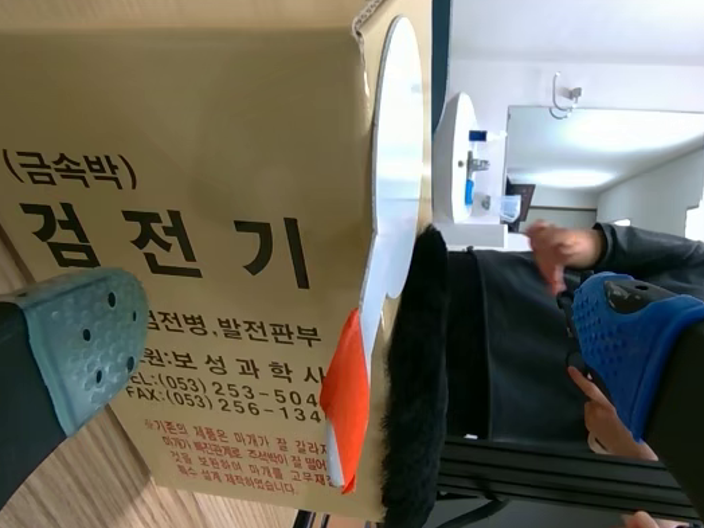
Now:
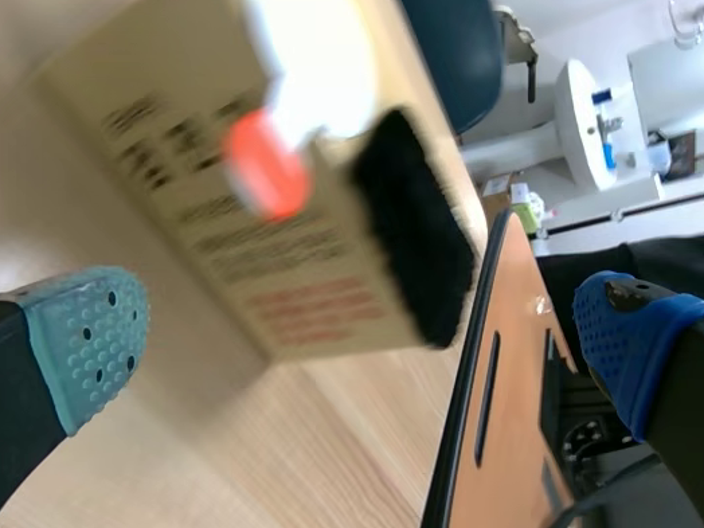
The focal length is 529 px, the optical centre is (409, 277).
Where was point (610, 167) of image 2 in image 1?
[467, 202]
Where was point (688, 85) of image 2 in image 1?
[548, 150]
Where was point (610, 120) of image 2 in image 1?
[479, 160]
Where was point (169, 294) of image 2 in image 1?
hidden
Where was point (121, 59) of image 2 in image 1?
[101, 96]
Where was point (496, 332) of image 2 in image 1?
hidden
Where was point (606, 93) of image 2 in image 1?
[482, 134]
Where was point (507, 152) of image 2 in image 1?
hidden
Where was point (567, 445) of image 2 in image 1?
hidden
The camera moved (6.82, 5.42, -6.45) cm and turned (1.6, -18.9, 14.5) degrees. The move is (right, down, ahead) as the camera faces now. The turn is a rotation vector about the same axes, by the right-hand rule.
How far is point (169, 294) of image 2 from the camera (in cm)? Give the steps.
In image 1: hidden, so can't triangulate
Estimated depth ≈ 24.4 cm
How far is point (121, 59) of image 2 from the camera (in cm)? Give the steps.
In image 1: (101, 96)
Lens distortion: small
Corrected for the turn = (101, 96) rotated by (-1.6, 18.9, -14.5) degrees = (275, 186)
Parallax in x = 275 - 121 = 154 px
Pixels from centre = 275 - 409 = -134 px
Depth = (focal length · move right - pixels from centre · move ahead) / parallax = (529 · 6.82 - (-134) · (-6.45)) / 154 = (3607.78 - 864.3) / 154 = 2743.48 / 154 = 17.8 cm
